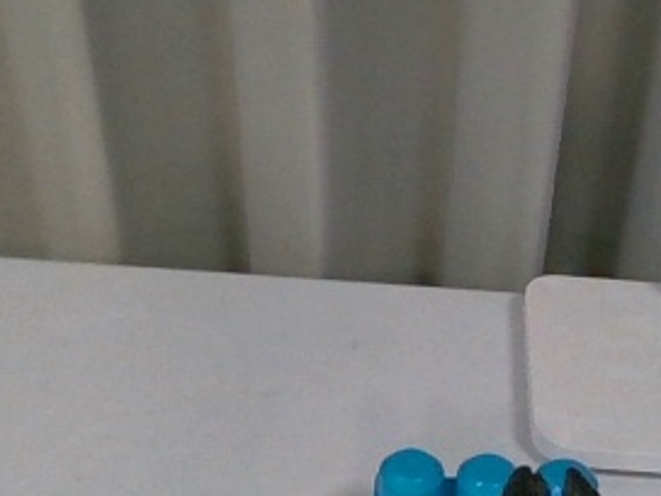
Prompt: i need the depth for the point at (x=577, y=229)
In cm, please. Format: JSON
Response: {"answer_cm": 67.8}

Prompt: Say the depth of the point at (x=81, y=353). In cm, please. Format: JSON
Response: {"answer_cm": 58.5}

Prompt: Could you estimate how far the point at (x=139, y=212) is from the camera (cm)? Format: JSON
Response: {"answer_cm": 70.0}

